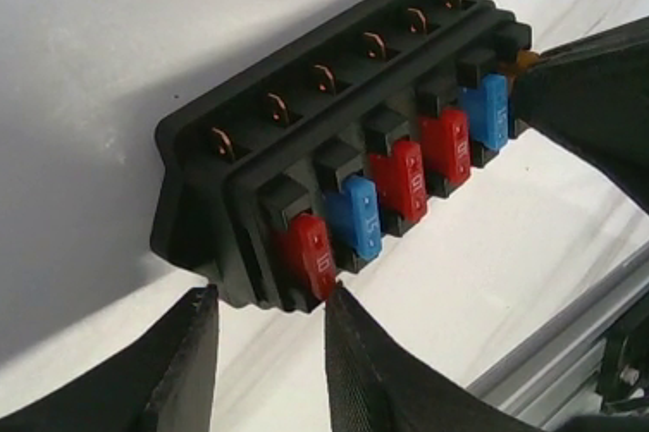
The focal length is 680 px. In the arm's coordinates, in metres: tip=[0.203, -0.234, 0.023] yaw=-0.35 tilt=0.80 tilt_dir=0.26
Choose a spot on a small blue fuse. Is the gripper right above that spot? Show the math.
Small blue fuse: at (352, 209)
Spot straight below the gripper: (242, 293)
Gap right in the image ≈ 0.013 m
Gap up in the image ≈ 0.024 m
Image right, in the arm's axes = (cos(yaw), sin(yaw)) = (cos(-0.35), sin(-0.35)) = (0.939, -0.343)
Image up, in the arm's axes = (-sin(yaw), cos(yaw)) = (0.343, 0.939)
Move = gap right × image right + gap up × image up = 0.013 × (0.939, -0.343) + 0.024 × (0.343, 0.939) = (0.020, 0.018) m
Goal = tip + move = (0.203, -0.234) + (0.020, 0.018) = (0.223, -0.216) m
Distance to move = √(0.020² + 0.018²) = 0.027 m
Lined up (within 0.02 m)? 0.027 ≥ 0.02, so no
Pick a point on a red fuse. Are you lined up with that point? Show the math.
Red fuse: at (398, 174)
Spot straight below the gripper: (242, 293)
Gap right in the image ≈ 0.027 m
Gap up in the image ≈ 0.027 m
Image right, in the arm's axes = (cos(yaw), sin(yaw)) = (cos(-0.35), sin(-0.35)) = (0.939, -0.343)
Image up, in the arm's axes = (-sin(yaw), cos(yaw)) = (0.343, 0.939)
Move = gap right × image right + gap up × image up = 0.027 × (0.939, -0.343) + 0.027 × (0.343, 0.939) = (0.035, 0.016) m
Goal = tip + move = (0.203, -0.234) + (0.035, 0.016) = (0.238, -0.218) m
Distance to move = √(0.035² + 0.016²) = 0.038 m
Lined up (within 0.02 m)? 0.038 ≥ 0.02, so no
